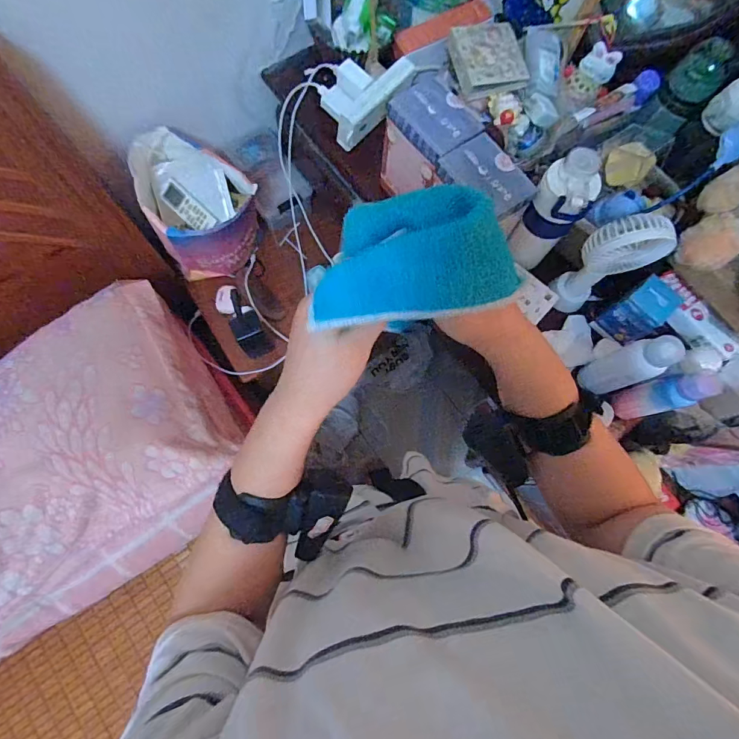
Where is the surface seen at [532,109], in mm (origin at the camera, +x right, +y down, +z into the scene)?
(276, -442, 711)

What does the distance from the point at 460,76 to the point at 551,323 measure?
0.44m

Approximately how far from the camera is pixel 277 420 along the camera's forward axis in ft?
1.00

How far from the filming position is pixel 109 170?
2.401 ft

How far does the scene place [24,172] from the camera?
601 millimetres

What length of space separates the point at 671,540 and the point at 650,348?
11.56 inches

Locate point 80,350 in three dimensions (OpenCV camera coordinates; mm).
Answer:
(-448, -30, 645)

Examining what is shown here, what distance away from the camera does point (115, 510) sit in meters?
0.64

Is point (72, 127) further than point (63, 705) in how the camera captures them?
No

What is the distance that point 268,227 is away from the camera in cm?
94.6

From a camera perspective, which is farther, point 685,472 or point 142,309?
point 685,472

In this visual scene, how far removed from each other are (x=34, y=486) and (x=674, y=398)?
0.87 m

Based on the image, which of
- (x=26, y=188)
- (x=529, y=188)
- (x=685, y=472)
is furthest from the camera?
(x=685, y=472)

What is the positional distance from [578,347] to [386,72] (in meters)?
0.56

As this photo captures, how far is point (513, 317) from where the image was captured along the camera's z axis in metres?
0.32

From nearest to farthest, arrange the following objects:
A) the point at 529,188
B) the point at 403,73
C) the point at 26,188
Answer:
1. the point at 529,188
2. the point at 26,188
3. the point at 403,73

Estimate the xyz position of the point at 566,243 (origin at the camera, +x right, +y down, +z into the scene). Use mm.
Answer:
(302, -194, 648)

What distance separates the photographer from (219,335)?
2.989 feet

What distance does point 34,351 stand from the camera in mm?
642

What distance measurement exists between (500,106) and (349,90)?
0.25 metres

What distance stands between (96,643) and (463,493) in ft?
2.44

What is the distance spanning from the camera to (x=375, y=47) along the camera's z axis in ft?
2.28
